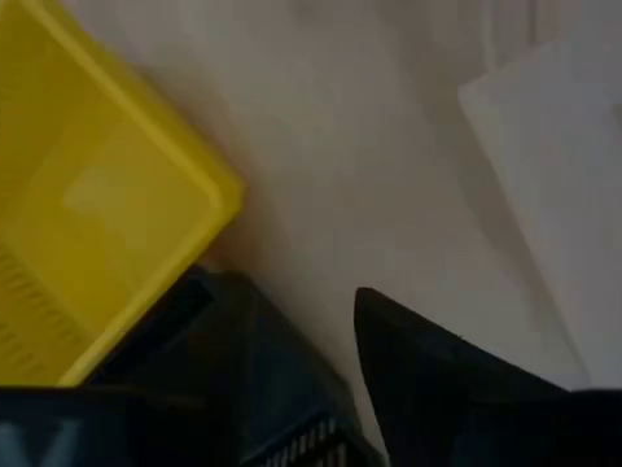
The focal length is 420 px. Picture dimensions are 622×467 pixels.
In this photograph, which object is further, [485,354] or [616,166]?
[616,166]

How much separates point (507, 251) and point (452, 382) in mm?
141

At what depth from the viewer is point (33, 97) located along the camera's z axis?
188 mm

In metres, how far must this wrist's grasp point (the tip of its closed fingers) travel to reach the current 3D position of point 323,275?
0.098

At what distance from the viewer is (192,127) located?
205mm

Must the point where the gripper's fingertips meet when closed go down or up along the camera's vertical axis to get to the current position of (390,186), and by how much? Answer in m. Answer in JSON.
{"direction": "up", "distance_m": 0.041}

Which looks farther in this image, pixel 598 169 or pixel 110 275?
pixel 110 275

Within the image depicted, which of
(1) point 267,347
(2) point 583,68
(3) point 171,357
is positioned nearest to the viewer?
(3) point 171,357

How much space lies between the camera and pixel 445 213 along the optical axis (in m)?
0.191

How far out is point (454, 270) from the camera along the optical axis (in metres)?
0.195

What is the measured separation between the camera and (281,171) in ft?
0.662

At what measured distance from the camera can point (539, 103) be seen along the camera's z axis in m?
0.176

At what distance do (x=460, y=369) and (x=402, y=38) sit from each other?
0.155m

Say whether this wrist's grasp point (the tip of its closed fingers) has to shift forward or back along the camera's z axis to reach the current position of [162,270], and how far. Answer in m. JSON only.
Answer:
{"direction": "forward", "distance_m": 0.051}

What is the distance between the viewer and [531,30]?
0.172 metres

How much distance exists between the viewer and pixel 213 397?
5.9cm

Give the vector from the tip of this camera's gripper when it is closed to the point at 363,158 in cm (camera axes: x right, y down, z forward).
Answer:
(2.3, -5.4, 8.4)

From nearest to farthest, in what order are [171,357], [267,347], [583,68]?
[171,357] < [583,68] < [267,347]

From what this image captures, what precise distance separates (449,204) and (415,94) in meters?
0.050

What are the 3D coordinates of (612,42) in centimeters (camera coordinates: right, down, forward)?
(11.3, -7.2, 16.8)

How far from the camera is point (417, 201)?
0.192 meters

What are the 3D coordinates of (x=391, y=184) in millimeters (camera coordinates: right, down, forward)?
(36, -22, 193)

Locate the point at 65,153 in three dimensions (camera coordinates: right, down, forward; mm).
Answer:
(-136, -44, 221)

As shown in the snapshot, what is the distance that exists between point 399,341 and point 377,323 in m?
0.011

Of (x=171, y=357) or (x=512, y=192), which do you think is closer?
(x=171, y=357)

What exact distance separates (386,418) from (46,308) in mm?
224

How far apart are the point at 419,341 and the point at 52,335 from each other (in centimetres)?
22.5
